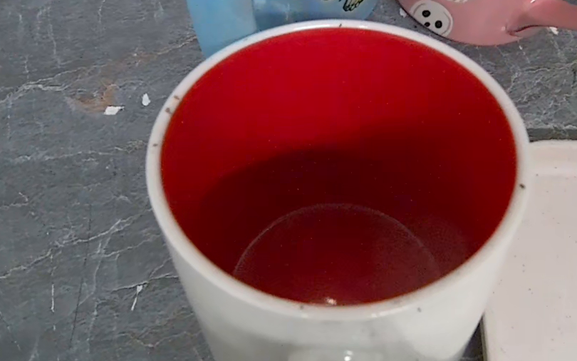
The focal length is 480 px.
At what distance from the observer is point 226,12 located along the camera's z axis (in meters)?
0.13

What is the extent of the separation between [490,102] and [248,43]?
59 mm

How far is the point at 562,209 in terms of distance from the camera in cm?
18.1

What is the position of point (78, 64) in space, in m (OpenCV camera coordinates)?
(-0.092, -0.049, 0.222)

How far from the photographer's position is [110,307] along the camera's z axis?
0.18 m

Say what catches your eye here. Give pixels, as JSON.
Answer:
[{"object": "white mug", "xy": [338, 232]}]

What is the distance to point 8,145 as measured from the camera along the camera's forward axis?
21.0 cm

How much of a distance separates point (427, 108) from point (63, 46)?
176 millimetres

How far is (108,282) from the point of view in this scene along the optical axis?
0.19m

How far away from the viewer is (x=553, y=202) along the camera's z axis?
18.3cm

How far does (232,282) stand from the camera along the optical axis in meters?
0.09

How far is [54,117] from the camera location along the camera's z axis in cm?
21.3

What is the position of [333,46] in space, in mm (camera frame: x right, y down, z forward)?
(12, -32, 121)

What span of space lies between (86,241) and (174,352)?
0.176ft

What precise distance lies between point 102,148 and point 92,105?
0.02 metres
